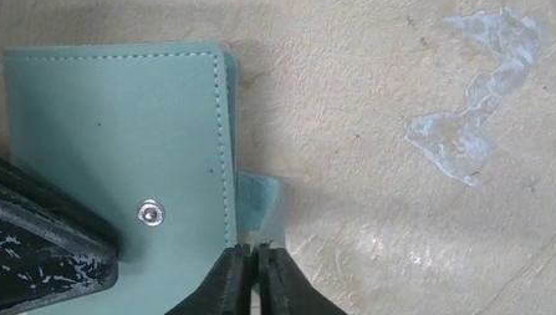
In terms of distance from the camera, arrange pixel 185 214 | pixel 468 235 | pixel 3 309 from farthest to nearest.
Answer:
pixel 468 235 > pixel 185 214 > pixel 3 309

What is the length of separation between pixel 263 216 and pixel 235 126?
0.105ft

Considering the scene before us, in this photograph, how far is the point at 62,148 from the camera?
0.537 ft

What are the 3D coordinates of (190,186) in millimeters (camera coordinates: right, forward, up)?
(-27, 165, -9)

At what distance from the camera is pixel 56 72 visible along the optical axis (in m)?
0.157

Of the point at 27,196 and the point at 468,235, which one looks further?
the point at 468,235

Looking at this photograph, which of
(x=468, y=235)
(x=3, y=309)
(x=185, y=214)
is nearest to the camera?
(x=3, y=309)

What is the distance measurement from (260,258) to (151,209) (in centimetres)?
4.2

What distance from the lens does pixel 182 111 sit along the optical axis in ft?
0.519

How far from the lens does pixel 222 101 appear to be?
15.7 cm

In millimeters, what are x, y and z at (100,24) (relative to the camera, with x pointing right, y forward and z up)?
(-60, 178, 45)

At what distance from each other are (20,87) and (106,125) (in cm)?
2.9

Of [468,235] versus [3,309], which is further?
[468,235]

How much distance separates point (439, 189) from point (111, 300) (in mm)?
117

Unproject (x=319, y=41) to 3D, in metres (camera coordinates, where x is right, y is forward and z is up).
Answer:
(0.013, 0.178, 0.038)

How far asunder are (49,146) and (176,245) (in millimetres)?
50

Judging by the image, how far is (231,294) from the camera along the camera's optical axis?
112 mm

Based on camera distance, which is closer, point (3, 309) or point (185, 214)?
point (3, 309)

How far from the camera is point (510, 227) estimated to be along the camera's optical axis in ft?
0.633

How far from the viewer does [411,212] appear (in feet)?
0.631

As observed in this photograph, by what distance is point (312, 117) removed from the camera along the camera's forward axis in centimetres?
18.5

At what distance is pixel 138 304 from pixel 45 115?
0.068 meters

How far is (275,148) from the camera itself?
18.8 cm
